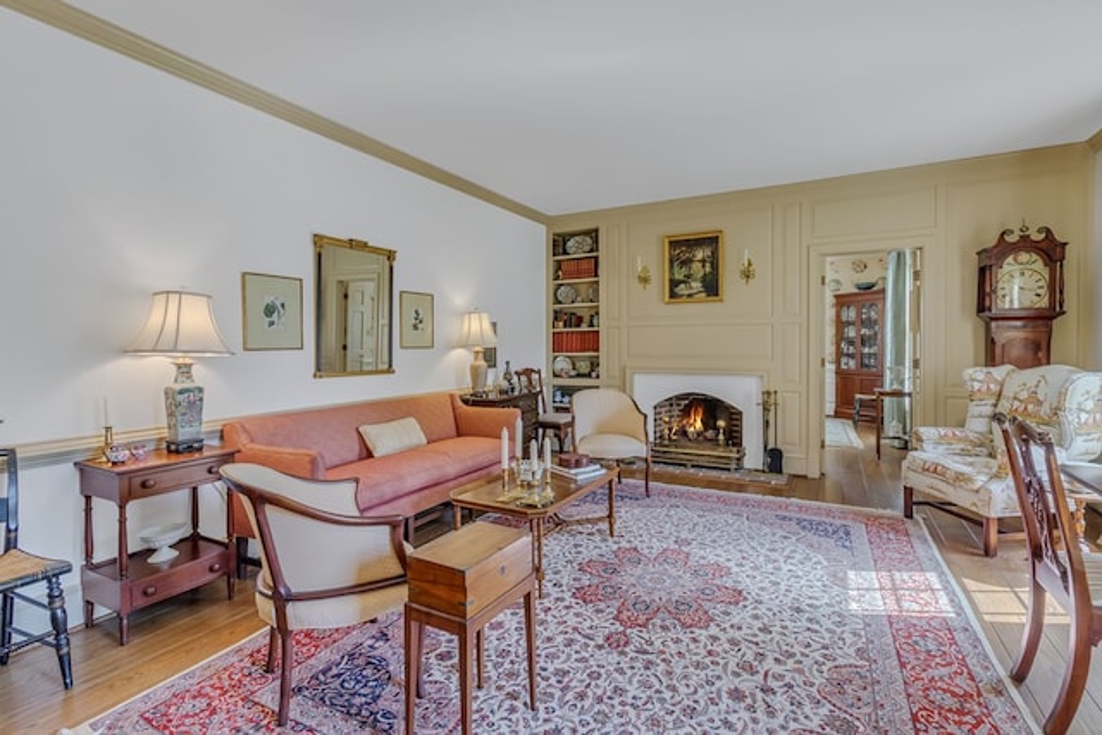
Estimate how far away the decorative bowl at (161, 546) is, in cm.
271.5
